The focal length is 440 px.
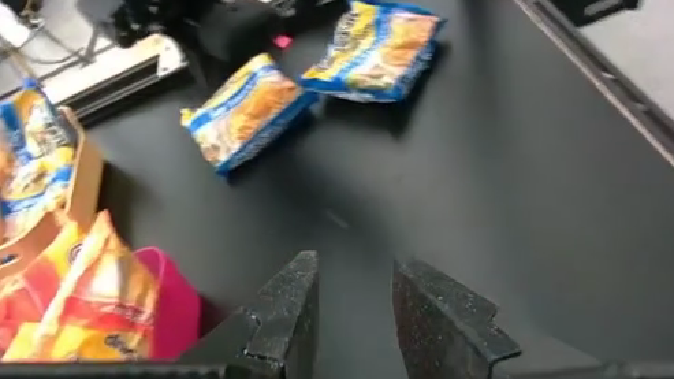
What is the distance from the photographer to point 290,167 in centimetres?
44.5

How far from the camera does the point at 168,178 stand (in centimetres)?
50.0

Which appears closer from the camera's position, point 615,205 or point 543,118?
point 615,205

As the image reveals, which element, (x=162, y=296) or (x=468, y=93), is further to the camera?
(x=468, y=93)

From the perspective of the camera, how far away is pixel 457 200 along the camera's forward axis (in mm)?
363

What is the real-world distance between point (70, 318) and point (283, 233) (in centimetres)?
18.8

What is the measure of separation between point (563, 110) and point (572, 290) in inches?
6.33

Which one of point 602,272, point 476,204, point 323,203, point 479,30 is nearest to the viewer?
point 602,272

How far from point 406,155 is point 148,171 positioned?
31.1 cm

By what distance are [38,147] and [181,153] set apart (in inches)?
6.58

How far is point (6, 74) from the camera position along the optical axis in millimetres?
3130

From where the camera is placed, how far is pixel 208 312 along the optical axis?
1.241 ft

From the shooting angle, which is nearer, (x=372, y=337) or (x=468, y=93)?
(x=372, y=337)

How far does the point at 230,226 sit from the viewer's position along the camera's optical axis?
1.404 ft

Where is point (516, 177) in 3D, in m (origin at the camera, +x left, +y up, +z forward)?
(-0.142, 0.010, 0.358)

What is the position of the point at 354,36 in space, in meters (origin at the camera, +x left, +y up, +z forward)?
(-0.019, 0.166, 0.483)

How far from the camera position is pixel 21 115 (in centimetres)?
49.1

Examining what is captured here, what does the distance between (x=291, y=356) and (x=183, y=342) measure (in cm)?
31.1

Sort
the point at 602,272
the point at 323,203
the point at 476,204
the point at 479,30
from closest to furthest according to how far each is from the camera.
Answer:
the point at 602,272, the point at 476,204, the point at 323,203, the point at 479,30

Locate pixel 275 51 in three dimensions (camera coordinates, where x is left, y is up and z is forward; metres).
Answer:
(0.080, 0.179, 0.571)

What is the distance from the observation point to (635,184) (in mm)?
324

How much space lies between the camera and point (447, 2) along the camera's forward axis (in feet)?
1.686

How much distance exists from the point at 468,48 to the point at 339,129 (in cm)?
15.6
